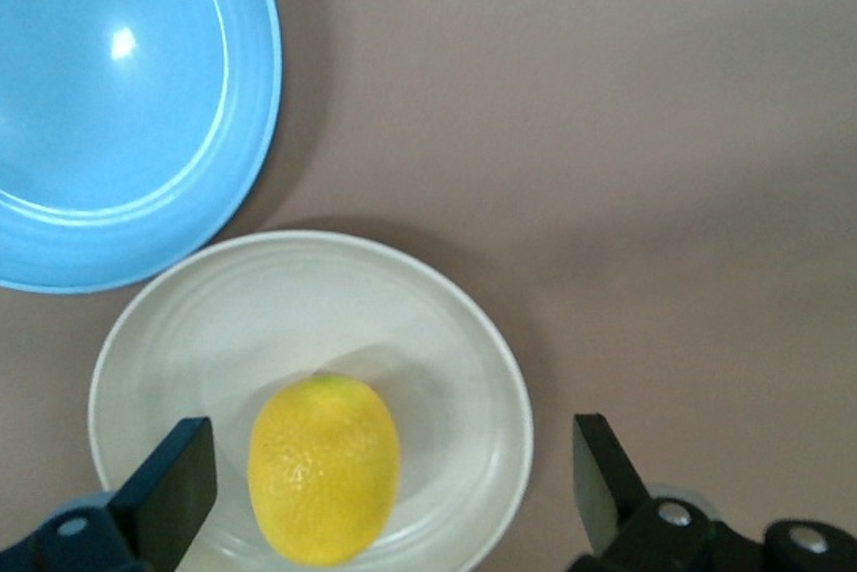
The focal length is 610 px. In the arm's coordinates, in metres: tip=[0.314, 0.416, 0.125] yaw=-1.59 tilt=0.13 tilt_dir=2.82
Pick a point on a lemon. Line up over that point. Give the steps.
Lemon: pixel (325, 448)
Spot straight below the gripper: (416, 288)
Gap right in the picture ≈ -0.035 m
Gap up in the picture ≈ -0.054 m
Picture right, in the arm's axes = (cos(yaw), sin(yaw)) = (cos(-1.59), sin(-1.59)) = (-0.019, -1.000)
Picture up, in the arm's axes = (-sin(yaw), cos(yaw)) = (1.000, -0.019)
Move = gap right × picture right + gap up × picture up = -0.035 × (-0.019, -1.000) + (-0.054) × (1.000, -0.019) = (-0.053, 0.036) m
Goal = tip + move = (0.314, 0.416) + (-0.053, 0.036) = (0.261, 0.452) m
Length of the move = √((-0.053)² + 0.036²) = 0.064 m
Lined up before the move (within 0.02 m)? 0.064 ≥ 0.02, so no
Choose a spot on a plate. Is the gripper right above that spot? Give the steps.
Plate: pixel (268, 309)
Spot straight below the gripper: (416, 288)
Gap right in the picture ≈ -0.066 m
Gap up in the picture ≈ -0.012 m
Picture right, in the arm's axes = (cos(yaw), sin(yaw)) = (cos(-1.59), sin(-1.59)) = (-0.019, -1.000)
Picture up, in the arm's axes = (-sin(yaw), cos(yaw)) = (1.000, -0.019)
Move = gap right × picture right + gap up × picture up = -0.066 × (-0.019, -1.000) + (-0.012) × (1.000, -0.019) = (-0.011, 0.066) m
Goal = tip + move = (0.314, 0.416) + (-0.011, 0.066) = (0.303, 0.482) m
Length of the move = √((-0.011)² + 0.066²) = 0.067 m
Lined up (within 0.02 m)? 0.067 ≥ 0.02, so no
